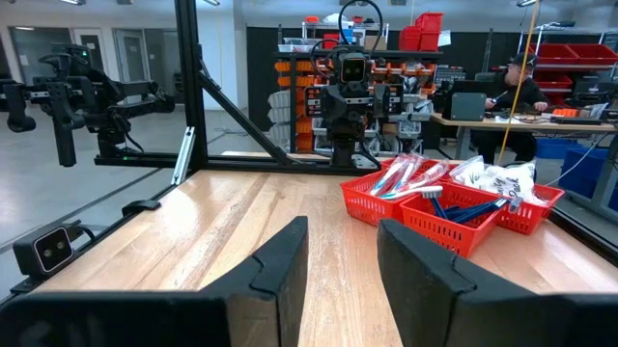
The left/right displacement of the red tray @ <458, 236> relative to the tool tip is 7.2 inches right.
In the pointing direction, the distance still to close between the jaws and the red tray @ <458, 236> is 10.1 inches.
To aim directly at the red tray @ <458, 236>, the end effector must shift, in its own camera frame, down.
